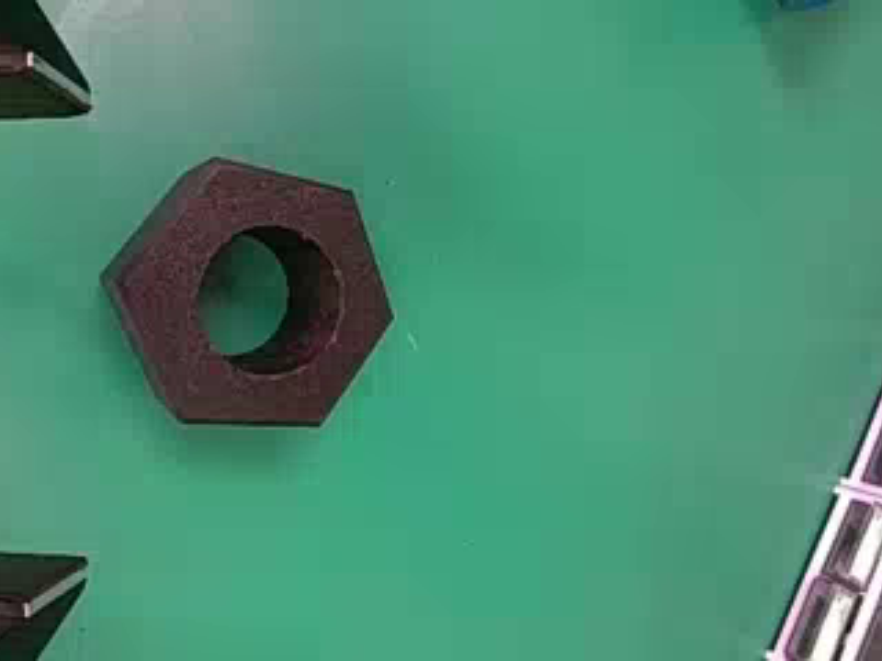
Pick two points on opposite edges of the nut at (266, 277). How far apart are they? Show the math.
Real span ≈ 9.2 cm
Endpoints: (169, 407), (332, 189)
Span in the image = √((332 - 169)² + (407 - 189)²) = 272 px
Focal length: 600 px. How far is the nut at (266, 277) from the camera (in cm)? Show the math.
Distance = focal length × real span / span in the image = 600 × 9.2 / 272 = 20.3 cm
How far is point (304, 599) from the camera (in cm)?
27.6
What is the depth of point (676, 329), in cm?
39.9
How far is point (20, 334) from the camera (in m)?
0.21
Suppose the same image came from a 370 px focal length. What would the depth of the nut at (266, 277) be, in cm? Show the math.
Distance = focal length × real span / span in the image = 370 × 9.2 / 272 = 12.5 cm
